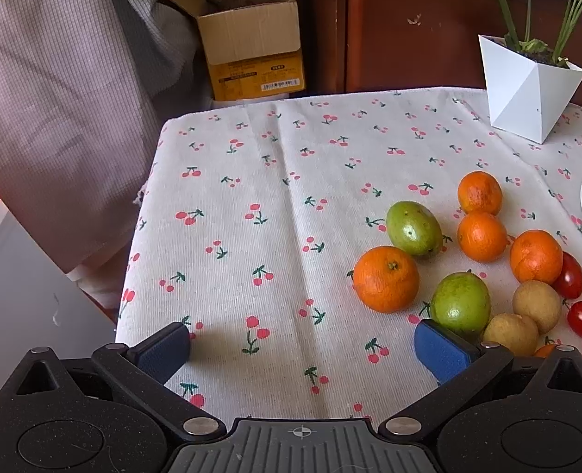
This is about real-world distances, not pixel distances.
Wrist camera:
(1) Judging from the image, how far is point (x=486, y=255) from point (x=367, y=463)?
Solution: 149 millimetres.
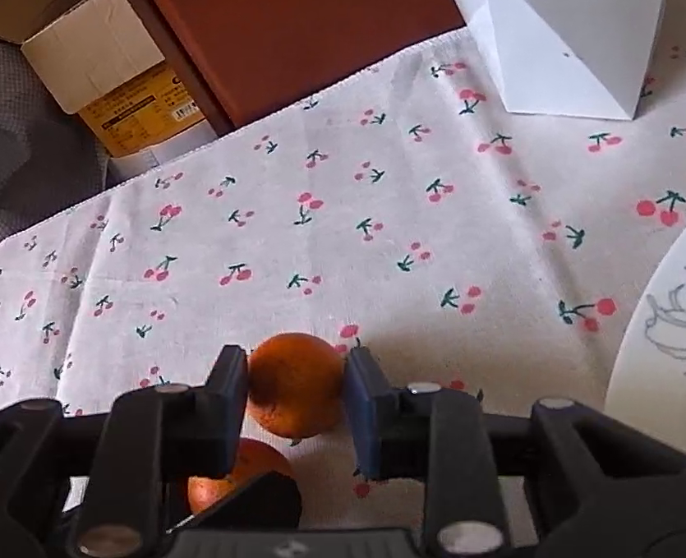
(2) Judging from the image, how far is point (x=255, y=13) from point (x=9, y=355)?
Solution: 199 millimetres.
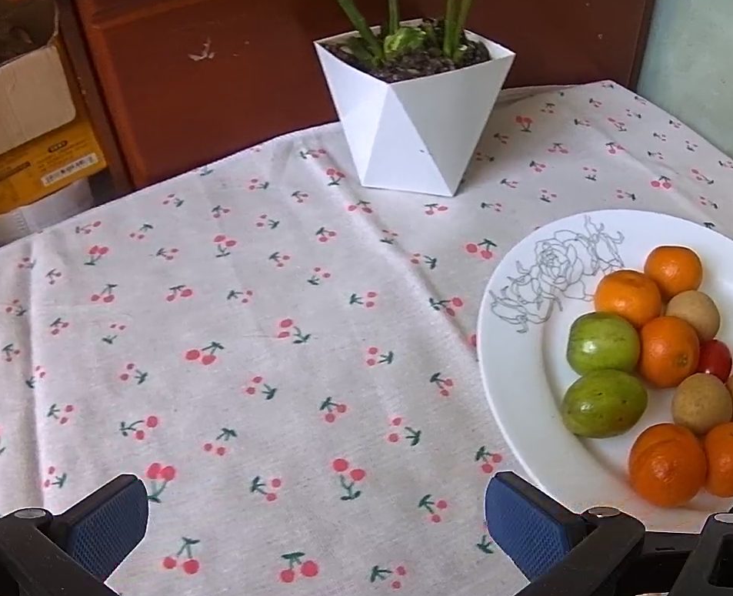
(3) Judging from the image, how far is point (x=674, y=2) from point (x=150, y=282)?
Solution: 467 millimetres.
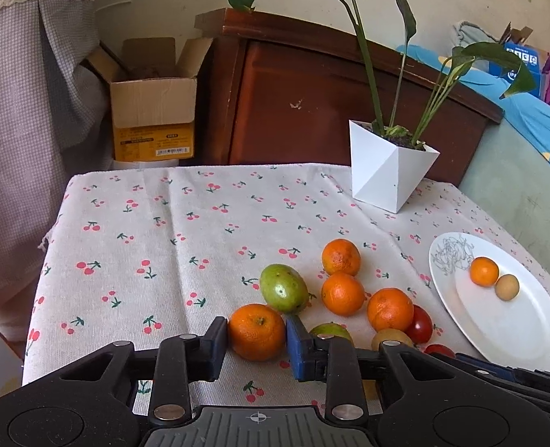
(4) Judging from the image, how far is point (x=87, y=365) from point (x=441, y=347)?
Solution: 195 millimetres.
